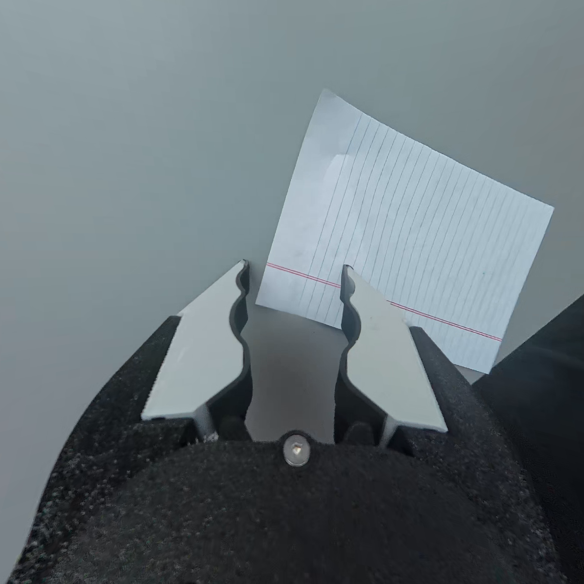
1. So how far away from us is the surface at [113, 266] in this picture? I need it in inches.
roughly 5.5 inches
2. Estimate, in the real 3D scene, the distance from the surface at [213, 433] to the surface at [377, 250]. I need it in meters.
roughly 0.137 meters
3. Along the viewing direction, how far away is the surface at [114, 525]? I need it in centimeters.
roughly 4.1 centimeters
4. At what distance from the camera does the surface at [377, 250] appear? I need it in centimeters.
roughly 16.0 centimeters
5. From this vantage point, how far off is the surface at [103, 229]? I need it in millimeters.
roughly 137 millimeters
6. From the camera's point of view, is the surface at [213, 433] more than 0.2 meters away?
no
